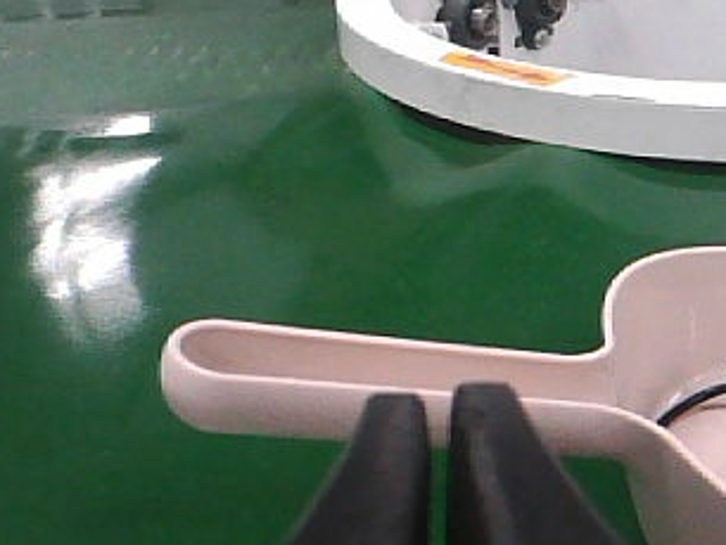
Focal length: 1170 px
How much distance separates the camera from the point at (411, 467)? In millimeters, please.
around 99 millimeters
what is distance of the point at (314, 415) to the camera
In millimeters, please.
around 292 millimeters
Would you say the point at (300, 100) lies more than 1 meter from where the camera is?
no
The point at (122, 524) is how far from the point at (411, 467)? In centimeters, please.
around 31 centimeters
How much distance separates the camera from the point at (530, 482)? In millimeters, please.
around 96 millimeters
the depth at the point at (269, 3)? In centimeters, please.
around 100 centimeters
